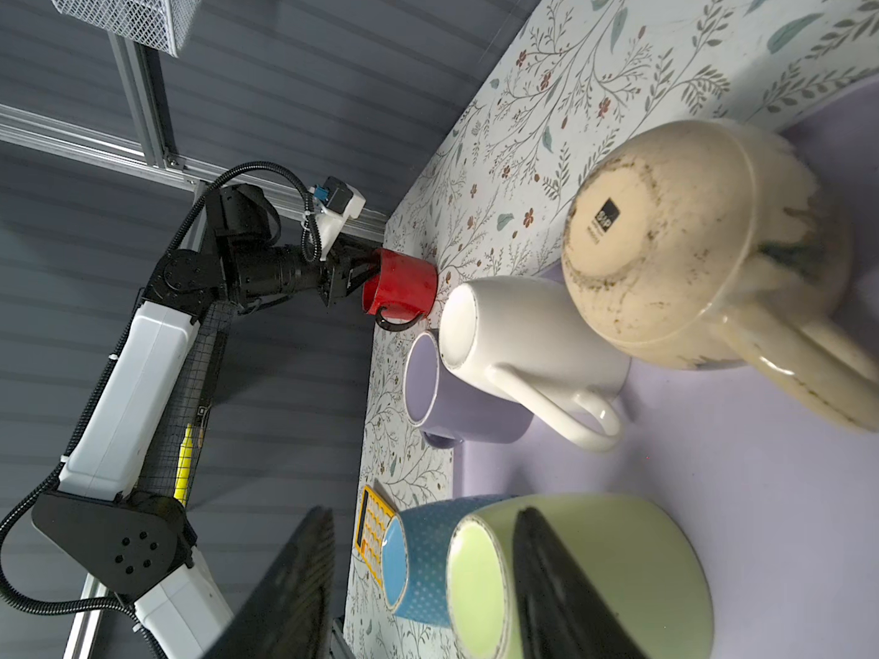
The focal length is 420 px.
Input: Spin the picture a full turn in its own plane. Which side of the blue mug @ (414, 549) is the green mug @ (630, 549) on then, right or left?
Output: Right.
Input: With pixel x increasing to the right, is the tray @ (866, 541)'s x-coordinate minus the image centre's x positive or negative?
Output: Positive.
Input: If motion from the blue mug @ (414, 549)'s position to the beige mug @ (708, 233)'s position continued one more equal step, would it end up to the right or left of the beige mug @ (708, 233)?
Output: Right.
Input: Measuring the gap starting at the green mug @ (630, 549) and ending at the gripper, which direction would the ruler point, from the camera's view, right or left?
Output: Left.
